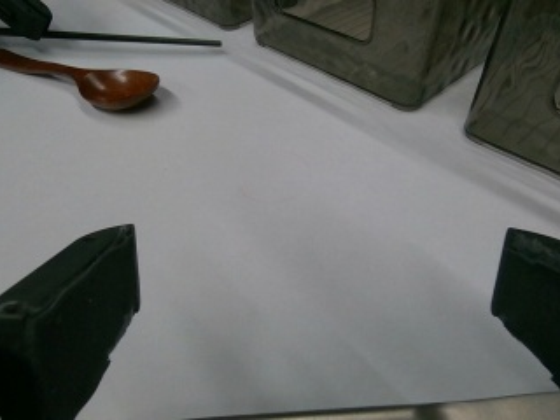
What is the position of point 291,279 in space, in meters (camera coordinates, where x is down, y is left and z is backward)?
(0.028, -0.005, -0.155)

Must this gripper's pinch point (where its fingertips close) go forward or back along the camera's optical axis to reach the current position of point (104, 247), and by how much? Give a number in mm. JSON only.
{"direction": "back", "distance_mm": 38}

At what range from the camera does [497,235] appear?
0.524 ft

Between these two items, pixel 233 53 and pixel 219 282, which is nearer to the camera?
pixel 219 282

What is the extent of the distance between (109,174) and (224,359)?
0.420 ft

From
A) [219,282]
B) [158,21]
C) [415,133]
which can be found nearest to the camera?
[219,282]

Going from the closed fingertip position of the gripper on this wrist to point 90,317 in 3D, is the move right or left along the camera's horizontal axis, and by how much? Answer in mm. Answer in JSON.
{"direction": "left", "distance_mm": 41}

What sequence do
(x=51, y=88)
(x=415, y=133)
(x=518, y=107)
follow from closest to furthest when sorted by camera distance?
1. (x=518, y=107)
2. (x=415, y=133)
3. (x=51, y=88)

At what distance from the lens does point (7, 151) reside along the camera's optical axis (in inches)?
9.15

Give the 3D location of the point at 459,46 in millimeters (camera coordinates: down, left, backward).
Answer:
(-96, -105, -223)

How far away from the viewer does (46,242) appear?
0.180 m

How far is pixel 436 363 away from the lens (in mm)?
128

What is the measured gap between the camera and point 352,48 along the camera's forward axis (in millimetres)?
229

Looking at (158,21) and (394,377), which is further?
(158,21)

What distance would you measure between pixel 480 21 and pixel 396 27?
6.2cm

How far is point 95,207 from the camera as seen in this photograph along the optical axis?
193mm

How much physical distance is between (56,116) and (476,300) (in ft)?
0.881

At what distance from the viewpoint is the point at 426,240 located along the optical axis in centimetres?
16.1

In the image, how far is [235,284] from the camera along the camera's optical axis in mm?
156

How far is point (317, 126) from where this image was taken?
22.1 centimetres

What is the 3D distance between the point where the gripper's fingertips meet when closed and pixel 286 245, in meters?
0.055

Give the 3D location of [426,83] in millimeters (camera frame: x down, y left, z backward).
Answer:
(-72, -83, -217)

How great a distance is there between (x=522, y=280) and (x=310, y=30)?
8.54 inches

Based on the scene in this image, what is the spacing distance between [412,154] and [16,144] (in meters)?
0.238

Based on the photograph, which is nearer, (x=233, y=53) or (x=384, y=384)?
(x=384, y=384)

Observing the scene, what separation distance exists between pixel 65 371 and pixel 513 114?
0.206 meters

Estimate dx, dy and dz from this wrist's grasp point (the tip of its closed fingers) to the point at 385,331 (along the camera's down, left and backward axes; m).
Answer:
(0.037, -0.030, -0.025)
